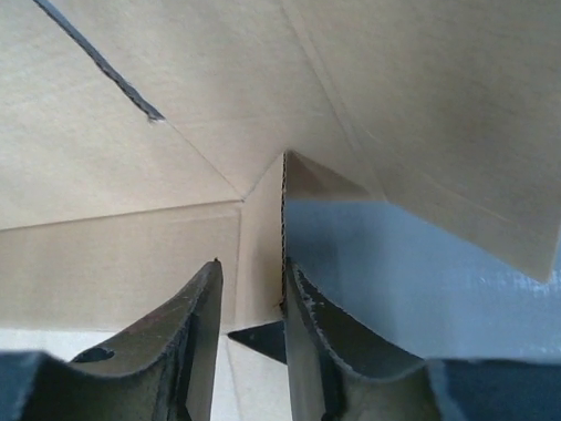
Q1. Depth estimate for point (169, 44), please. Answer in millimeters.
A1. 118 millimeters

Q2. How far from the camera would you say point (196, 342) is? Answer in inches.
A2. 3.5 inches

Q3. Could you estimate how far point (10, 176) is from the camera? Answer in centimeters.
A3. 19.8 centimeters

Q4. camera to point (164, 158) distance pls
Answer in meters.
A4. 0.173 meters

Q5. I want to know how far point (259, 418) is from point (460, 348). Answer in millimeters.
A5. 92 millimeters

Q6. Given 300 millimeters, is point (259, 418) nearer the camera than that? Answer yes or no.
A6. yes

